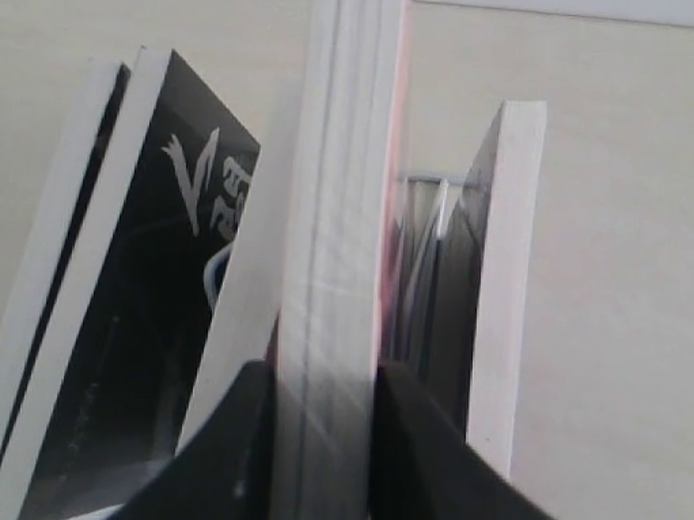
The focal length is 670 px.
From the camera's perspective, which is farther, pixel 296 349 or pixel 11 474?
pixel 11 474

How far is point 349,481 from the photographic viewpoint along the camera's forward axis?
81mm

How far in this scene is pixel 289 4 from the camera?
429 millimetres

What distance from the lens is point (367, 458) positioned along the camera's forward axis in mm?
86

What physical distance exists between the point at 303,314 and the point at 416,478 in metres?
0.032

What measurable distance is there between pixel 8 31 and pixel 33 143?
0.286 ft

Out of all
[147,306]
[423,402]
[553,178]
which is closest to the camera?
[423,402]

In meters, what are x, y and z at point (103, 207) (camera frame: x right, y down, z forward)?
(-0.072, -0.016, 0.196)

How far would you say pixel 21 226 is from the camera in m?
0.428

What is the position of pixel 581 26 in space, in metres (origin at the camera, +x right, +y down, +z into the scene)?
(0.139, -0.139, 0.398)

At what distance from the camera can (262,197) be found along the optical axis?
0.615 feet

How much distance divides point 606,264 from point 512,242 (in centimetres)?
22.1

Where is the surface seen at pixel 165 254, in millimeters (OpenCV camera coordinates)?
(-61, -2, 224)

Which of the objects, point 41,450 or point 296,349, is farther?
point 41,450

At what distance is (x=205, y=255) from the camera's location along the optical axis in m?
0.252

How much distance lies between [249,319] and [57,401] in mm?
59

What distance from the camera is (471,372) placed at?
17.2cm

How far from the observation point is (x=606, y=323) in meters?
0.369

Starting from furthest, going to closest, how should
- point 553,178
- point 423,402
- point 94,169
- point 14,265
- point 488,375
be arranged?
point 14,265 > point 553,178 > point 94,169 > point 488,375 > point 423,402

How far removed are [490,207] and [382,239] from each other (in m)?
0.084

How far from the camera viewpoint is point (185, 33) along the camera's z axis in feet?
1.430

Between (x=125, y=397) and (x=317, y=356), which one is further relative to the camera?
(x=125, y=397)

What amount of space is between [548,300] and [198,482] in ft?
1.078
